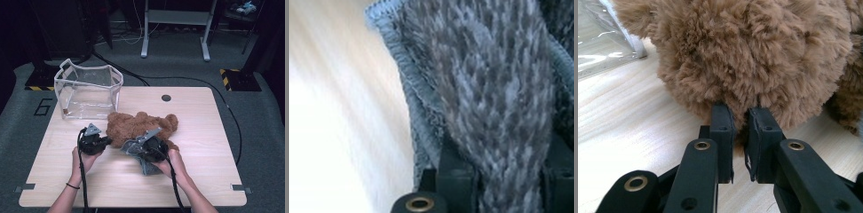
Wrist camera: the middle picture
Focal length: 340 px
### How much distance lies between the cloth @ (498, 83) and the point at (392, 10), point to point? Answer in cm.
3.9 cm

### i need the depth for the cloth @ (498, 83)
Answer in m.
0.074 m

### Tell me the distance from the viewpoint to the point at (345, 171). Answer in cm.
17.4 cm

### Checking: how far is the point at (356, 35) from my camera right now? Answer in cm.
20.5 cm

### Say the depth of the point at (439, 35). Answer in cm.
7.8 cm

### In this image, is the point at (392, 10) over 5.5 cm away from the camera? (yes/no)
yes

